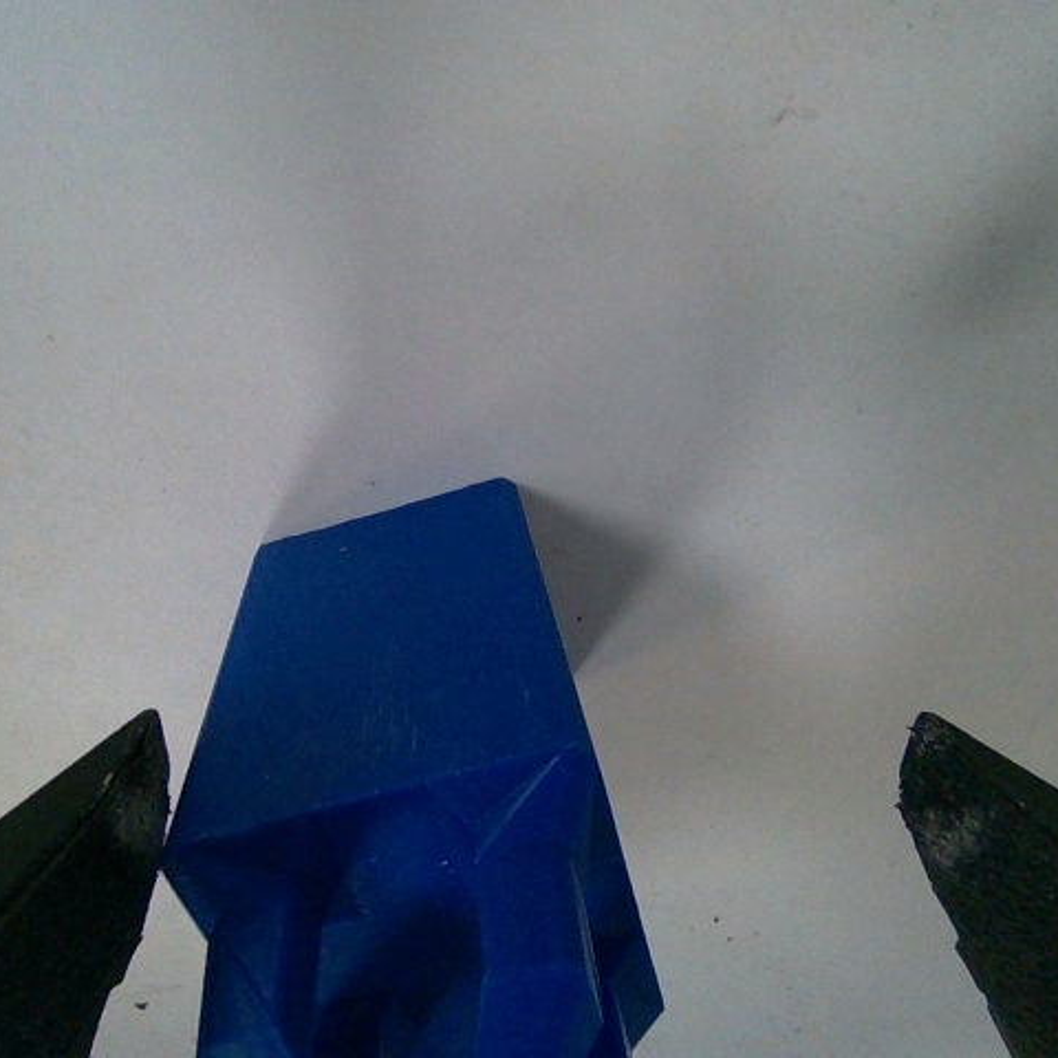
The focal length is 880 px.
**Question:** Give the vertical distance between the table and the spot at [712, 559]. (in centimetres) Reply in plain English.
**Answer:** Measured up from the table, the spot at [712, 559] is at 0.0 centimeters.

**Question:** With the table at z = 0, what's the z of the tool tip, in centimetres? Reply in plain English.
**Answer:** The tool tip's height over the table is 5.5 centimeters.

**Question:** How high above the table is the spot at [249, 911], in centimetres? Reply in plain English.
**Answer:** Relative to the table, the height of the spot at [249, 911] is 7.3 centimeters.

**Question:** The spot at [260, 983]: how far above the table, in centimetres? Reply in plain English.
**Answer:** The spot at [260, 983] is 8.0 centimeters above the table.

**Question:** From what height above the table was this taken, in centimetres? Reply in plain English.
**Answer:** The camera is 13.5 centimeters above the table.

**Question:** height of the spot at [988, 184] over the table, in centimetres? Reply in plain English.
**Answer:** Relative to the table, the height of the spot at [988, 184] is 0.0 centimeters.

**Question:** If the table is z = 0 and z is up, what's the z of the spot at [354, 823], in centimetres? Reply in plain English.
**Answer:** Measured up from the table, the spot at [354, 823] is at 7.0 centimeters.

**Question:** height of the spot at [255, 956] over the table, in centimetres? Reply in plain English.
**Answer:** The spot at [255, 956] is 7.8 centimeters above the table.

